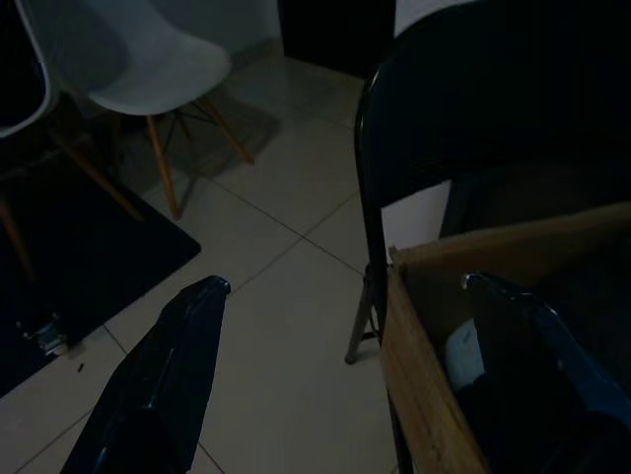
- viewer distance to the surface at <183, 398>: 7.6 centimetres
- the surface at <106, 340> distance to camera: 98.6 centimetres
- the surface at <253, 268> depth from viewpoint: 111.6 centimetres
